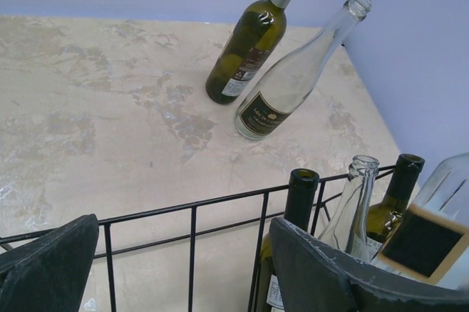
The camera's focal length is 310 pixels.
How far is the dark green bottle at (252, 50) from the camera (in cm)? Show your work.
Physical size ≈ 7.2 cm
Opposite edges: (230, 37), (266, 59)
Apparent size = √((266 - 230)² + (59 - 37)²) = 42 px
Depth = focal length · physical size / apparent size = 310 · 7.2 / 42 = 53.1 cm
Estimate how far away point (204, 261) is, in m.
0.50
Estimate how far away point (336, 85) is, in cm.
78.7
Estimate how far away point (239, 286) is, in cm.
49.8
